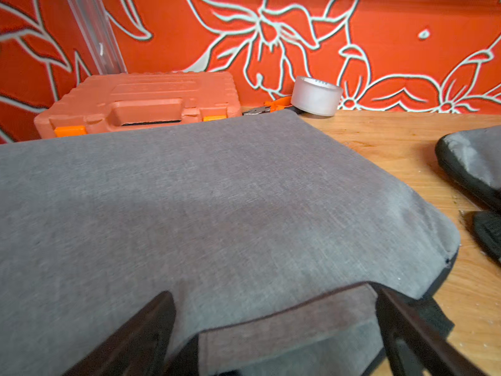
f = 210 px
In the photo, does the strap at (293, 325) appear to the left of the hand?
Nope.

